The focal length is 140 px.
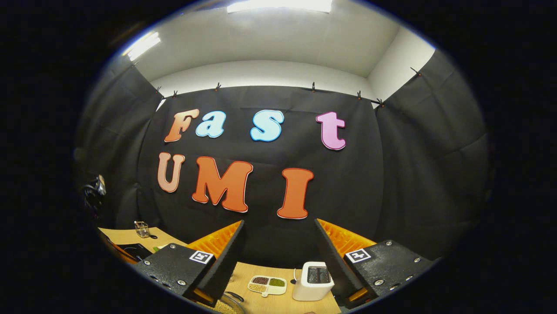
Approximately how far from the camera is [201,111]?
0.782 meters

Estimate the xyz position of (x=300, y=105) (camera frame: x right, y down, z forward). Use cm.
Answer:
(12.1, -34.4, 71.6)

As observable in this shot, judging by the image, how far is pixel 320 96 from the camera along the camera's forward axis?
28.83 inches

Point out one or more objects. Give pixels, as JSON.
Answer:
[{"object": "bench", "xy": [270, 301]}, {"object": "pot", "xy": [228, 305]}]

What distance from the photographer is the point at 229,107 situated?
2.476ft

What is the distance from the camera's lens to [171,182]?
26.64 inches

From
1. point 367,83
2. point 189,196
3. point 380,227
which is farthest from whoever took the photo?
point 367,83

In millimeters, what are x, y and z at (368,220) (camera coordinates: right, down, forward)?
(469, 358, 553)

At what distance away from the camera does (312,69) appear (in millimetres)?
1252

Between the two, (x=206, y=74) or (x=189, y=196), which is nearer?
(x=189, y=196)

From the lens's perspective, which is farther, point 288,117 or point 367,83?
point 367,83

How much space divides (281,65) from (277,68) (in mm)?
80

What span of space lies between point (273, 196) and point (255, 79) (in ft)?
4.412

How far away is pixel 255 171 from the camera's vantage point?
0.652 m

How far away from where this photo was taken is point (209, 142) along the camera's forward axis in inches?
27.75

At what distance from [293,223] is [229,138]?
58.1cm

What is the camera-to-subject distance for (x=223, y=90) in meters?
0.814

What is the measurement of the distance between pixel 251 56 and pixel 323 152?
160.8cm
